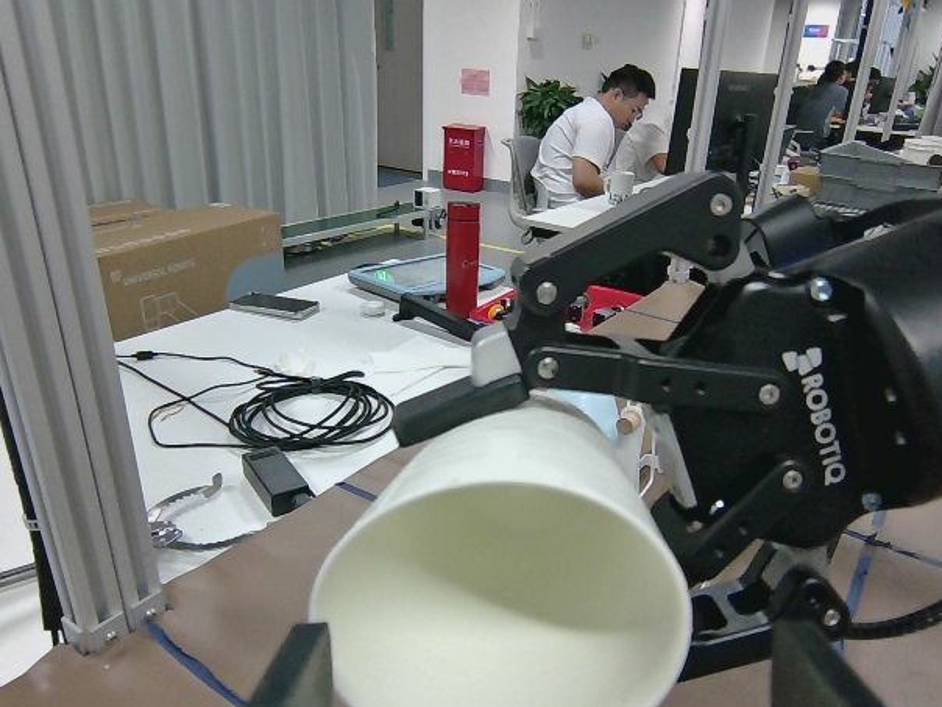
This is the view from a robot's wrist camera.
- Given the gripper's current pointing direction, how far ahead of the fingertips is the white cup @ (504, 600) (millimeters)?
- Roughly 26 millimeters
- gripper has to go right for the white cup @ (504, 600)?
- No
